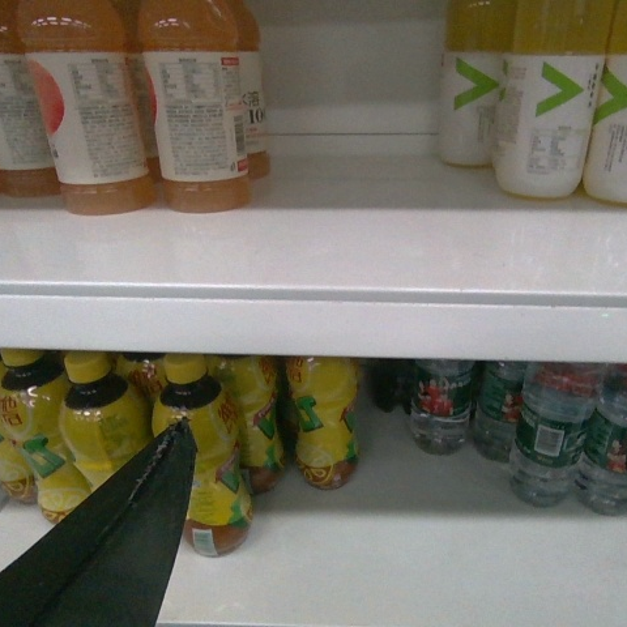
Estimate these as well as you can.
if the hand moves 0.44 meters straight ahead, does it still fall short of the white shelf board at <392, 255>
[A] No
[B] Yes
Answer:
A
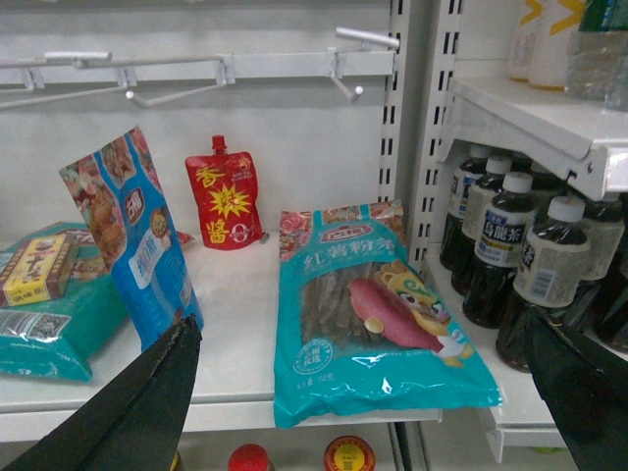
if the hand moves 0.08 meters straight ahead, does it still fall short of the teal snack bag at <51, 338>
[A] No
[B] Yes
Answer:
B
